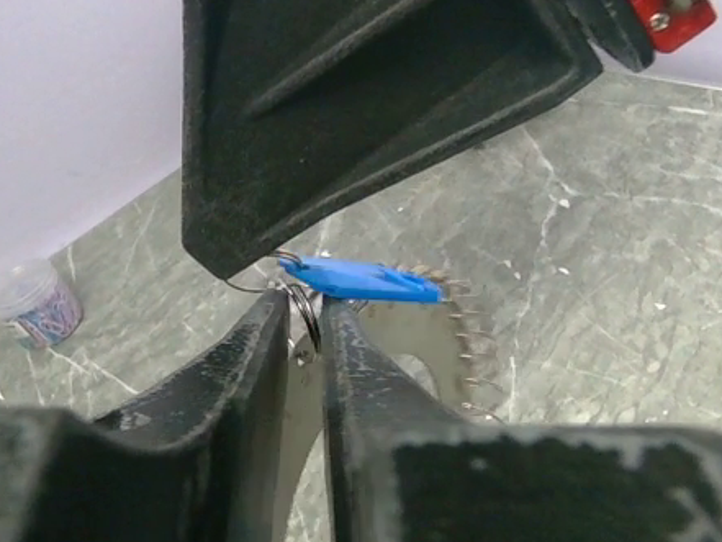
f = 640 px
1. In this picture, how far from the camera is point (546, 4)?
8.4 centimeters
2. In this picture, how far from the camera is point (688, 135)?
53.6 centimeters
3. In this picture, how far from the camera is point (462, 298)?
46.3 centimeters
4. In this picture, how far from the camera is point (153, 113)?
68.3 centimeters
5. In this picture, how far from the camera is point (716, 135)?
52.7 centimeters
6. In this picture, how far from the camera is point (372, 95)?
10.5 centimeters
